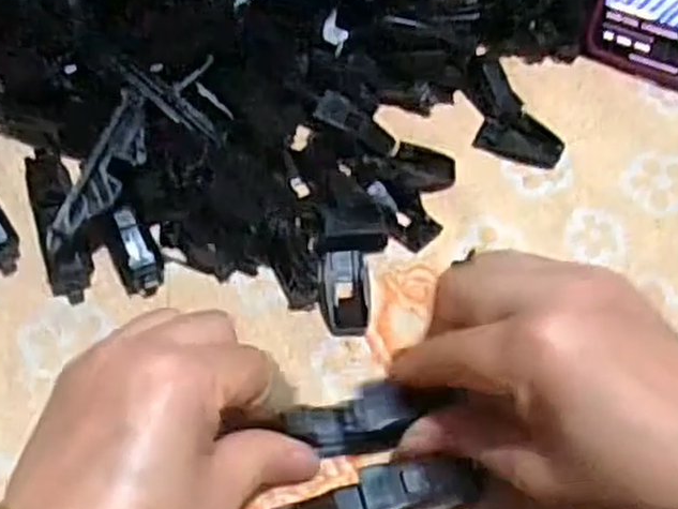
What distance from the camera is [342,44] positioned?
1.316 feet

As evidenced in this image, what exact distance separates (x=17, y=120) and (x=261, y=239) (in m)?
0.138

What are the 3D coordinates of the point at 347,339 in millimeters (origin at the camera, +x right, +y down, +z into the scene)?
(4, 35, 330)

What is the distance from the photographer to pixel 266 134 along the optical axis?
381 millimetres

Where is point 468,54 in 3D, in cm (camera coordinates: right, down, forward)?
(6.5, -10.1, 40.7)

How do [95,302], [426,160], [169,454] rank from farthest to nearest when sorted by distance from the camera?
1. [426,160]
2. [95,302]
3. [169,454]

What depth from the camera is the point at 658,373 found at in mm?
242

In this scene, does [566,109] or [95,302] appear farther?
[566,109]

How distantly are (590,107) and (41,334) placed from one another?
28.1 centimetres

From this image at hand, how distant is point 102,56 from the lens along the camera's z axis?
384 mm

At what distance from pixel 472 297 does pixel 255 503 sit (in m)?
0.109

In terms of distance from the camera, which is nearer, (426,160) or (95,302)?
(95,302)

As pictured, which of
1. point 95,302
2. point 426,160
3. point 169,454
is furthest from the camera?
point 426,160

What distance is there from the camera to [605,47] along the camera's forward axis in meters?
0.418

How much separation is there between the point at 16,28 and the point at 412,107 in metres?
0.198

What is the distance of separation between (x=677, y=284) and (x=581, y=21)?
15.1 cm

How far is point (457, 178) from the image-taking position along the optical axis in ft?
1.234

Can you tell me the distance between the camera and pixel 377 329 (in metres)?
0.332

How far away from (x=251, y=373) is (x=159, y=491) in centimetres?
5.2

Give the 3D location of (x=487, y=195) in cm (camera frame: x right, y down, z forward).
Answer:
(6.9, -2.7, 37.3)

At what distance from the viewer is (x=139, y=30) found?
392mm

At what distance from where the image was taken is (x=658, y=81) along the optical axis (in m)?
0.412

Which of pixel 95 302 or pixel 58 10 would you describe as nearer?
pixel 95 302
